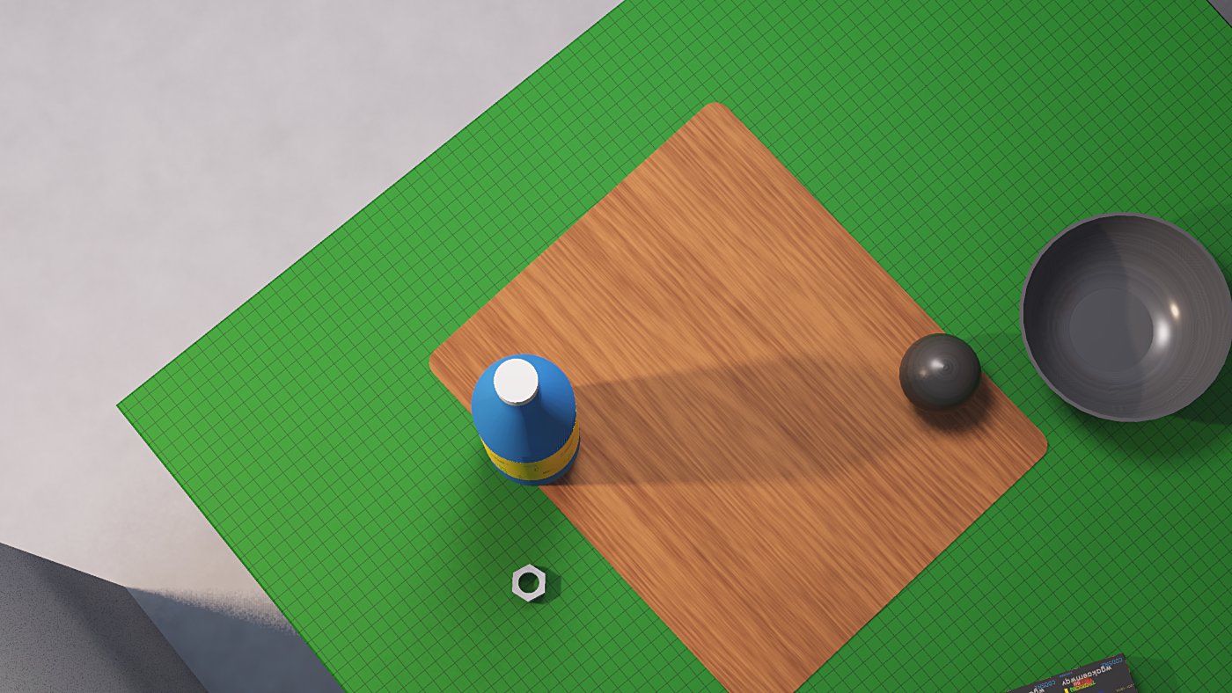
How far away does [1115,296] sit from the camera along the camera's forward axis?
1.958 metres

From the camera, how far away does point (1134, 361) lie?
194.9cm

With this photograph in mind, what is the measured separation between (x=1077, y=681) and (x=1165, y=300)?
0.318 metres

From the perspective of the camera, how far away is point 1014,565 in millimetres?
1926

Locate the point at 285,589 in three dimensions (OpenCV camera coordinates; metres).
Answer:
(-0.264, 0.194, 1.925)

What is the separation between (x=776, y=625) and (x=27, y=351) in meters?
1.100

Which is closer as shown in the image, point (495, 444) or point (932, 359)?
point (495, 444)

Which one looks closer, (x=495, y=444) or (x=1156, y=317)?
(x=495, y=444)

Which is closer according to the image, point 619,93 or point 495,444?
point 495,444

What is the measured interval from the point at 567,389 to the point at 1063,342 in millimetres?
445

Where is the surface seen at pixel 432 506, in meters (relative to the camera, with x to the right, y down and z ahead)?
(-0.147, 0.129, 1.936)

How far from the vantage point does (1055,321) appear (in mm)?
1952

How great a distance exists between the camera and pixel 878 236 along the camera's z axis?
1972 millimetres

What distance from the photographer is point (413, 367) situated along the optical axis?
76.99 inches

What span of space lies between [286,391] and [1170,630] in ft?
2.404

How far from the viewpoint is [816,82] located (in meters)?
1.995

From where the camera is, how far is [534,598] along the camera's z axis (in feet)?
6.279
